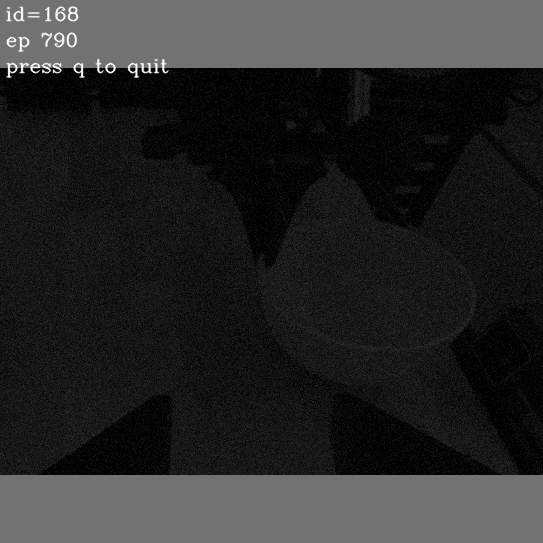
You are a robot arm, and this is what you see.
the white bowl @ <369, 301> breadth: 14.6 centimeters
